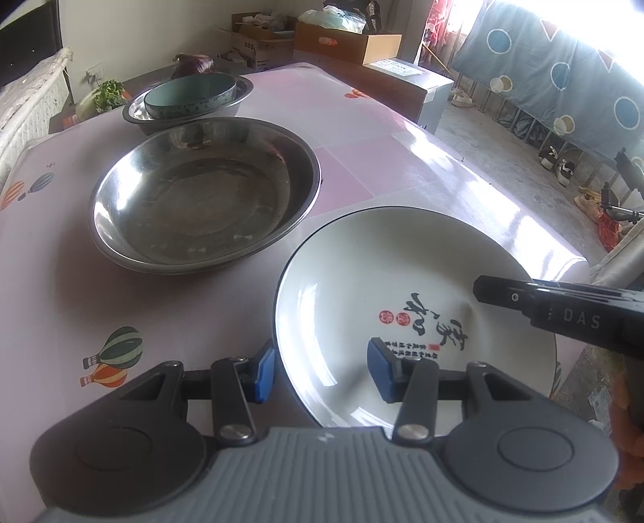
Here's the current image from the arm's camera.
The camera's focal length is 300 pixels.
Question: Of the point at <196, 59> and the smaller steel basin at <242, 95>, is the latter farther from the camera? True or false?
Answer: False

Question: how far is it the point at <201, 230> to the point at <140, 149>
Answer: 0.124m

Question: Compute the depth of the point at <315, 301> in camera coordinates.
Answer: 0.178m

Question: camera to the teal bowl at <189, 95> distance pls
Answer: 0.315m

